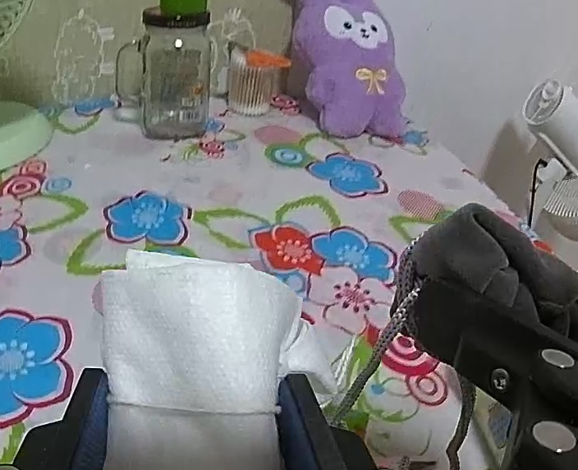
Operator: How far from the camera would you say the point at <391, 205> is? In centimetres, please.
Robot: 48.8 centimetres
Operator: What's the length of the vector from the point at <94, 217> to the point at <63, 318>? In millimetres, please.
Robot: 121 millimetres
